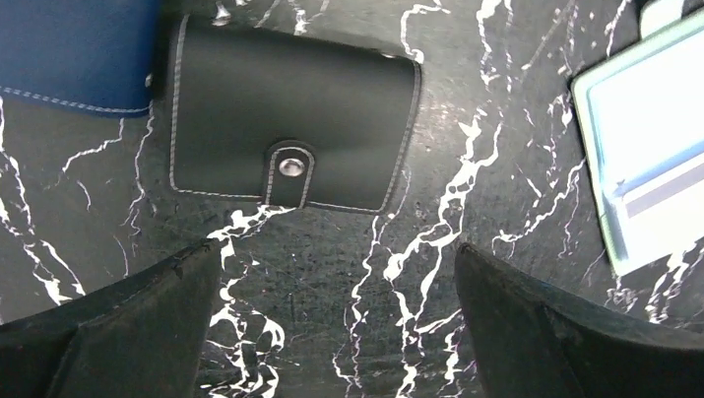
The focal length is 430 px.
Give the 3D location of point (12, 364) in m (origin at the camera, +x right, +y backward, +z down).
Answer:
(-0.045, -0.055, 0.022)

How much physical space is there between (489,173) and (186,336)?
0.615 feet

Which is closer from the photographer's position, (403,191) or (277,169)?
(277,169)

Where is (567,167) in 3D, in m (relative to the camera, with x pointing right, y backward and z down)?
(0.128, -0.255, -0.018)

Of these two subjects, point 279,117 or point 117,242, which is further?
point 117,242

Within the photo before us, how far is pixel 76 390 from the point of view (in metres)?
0.07

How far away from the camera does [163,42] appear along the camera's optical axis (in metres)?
0.17

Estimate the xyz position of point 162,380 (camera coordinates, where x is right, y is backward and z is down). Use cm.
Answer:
(-4.6, -10.2, 4.4)

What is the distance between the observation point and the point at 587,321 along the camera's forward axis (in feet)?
0.26

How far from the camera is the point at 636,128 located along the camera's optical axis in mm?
237

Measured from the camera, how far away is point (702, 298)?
0.35 meters

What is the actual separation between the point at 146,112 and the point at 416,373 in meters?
0.26

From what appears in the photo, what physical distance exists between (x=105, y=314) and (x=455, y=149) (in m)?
0.19

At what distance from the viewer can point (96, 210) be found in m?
0.21

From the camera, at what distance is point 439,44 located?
0.20m

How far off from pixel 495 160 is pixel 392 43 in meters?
0.09

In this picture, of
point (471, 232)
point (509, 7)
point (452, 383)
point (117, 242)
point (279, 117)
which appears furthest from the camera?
point (452, 383)

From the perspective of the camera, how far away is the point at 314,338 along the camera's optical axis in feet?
0.93

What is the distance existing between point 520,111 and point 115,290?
0.683ft

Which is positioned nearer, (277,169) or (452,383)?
(277,169)

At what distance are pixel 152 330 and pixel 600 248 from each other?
0.29 metres

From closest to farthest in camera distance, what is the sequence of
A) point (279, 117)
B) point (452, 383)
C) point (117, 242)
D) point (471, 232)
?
point (279, 117), point (117, 242), point (471, 232), point (452, 383)

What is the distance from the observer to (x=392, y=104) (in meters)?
0.18
